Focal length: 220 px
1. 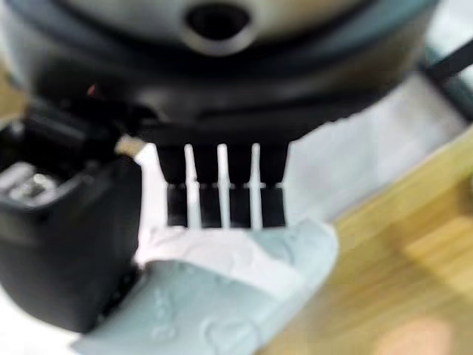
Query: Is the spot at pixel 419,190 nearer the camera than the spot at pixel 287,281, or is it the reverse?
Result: The spot at pixel 287,281.
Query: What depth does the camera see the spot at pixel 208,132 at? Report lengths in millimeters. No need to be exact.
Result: Approximately 68 mm.
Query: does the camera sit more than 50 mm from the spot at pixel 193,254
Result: Yes.
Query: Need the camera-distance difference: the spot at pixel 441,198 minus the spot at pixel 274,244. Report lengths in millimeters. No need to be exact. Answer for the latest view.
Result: Approximately 180 mm.
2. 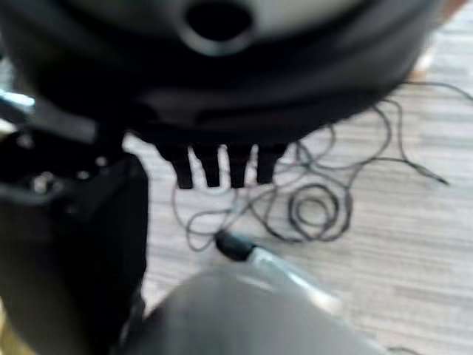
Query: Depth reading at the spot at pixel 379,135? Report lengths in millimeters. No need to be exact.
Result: Approximately 566 mm.
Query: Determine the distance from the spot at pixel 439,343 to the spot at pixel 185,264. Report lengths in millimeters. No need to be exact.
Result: Approximately 557 mm.
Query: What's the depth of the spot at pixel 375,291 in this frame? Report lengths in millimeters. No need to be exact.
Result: Approximately 467 mm.
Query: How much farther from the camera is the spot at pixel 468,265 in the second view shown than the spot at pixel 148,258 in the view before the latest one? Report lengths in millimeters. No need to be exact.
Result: 351 mm.
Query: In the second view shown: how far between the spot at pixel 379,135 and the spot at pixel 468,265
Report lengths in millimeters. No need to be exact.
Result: Approximately 333 mm.
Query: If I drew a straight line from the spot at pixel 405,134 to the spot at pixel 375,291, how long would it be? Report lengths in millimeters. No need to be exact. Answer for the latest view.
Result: Approximately 384 mm.
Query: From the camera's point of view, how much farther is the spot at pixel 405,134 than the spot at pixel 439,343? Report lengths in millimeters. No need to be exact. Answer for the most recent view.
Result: Approximately 137 mm.
